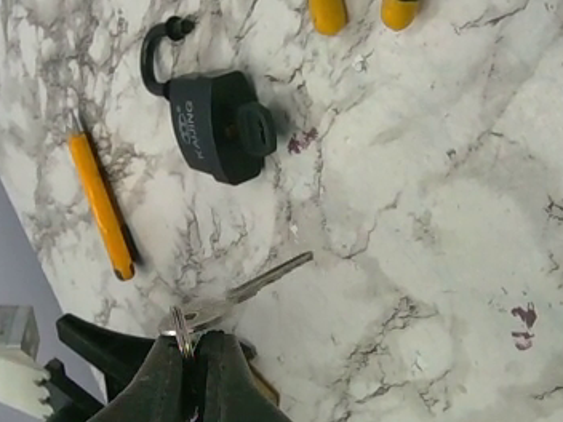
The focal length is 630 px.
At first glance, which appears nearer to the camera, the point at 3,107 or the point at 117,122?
the point at 117,122

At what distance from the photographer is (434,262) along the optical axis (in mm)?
273

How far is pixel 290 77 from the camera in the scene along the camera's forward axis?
307 millimetres

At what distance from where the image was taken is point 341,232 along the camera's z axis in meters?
0.312

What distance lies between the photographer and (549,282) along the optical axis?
234 mm

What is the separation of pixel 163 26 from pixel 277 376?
0.731 feet

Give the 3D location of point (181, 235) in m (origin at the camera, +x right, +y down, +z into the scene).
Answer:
(-0.071, 0.018, 0.441)

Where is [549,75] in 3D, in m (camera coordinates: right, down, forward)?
(0.086, -0.043, 0.214)

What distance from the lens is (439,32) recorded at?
0.240 m

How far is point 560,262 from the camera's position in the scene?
0.229 metres

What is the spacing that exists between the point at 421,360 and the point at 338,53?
14.5 centimetres

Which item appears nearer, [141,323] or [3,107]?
[141,323]

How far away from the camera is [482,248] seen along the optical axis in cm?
25.2

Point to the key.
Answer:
[255,285]

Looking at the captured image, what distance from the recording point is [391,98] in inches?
10.43

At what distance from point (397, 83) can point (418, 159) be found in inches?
1.23

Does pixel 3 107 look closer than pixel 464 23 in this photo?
No

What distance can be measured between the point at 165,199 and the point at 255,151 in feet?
0.483
